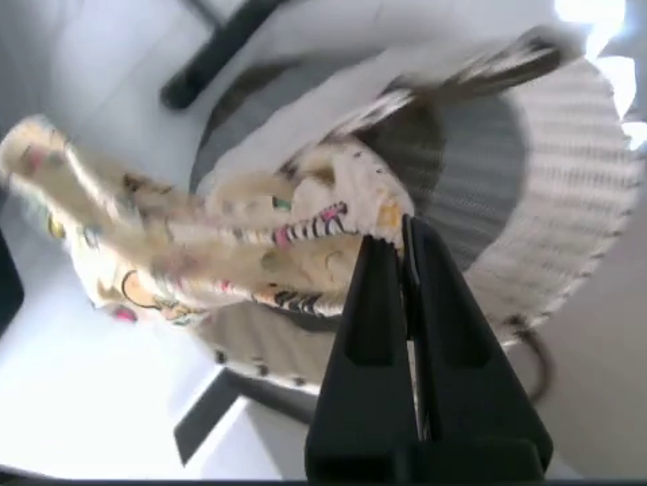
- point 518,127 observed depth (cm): 56.6
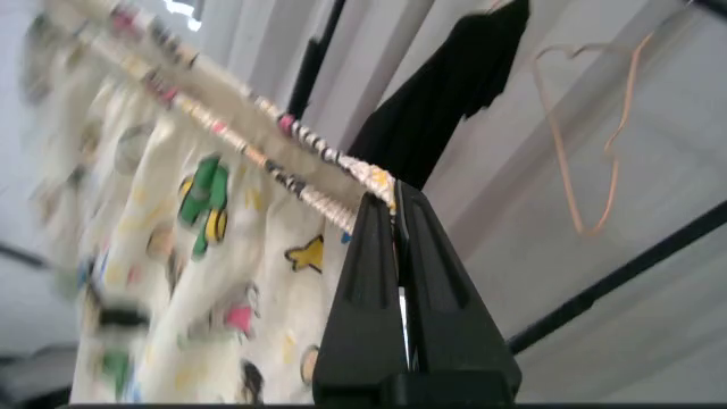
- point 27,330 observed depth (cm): 84.7
